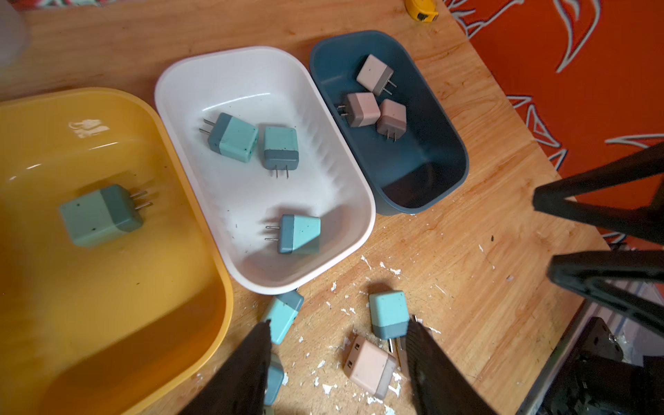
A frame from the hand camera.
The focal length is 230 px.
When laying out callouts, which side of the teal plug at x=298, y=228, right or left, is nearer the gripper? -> right
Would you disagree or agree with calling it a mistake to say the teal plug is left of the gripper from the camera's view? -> disagree
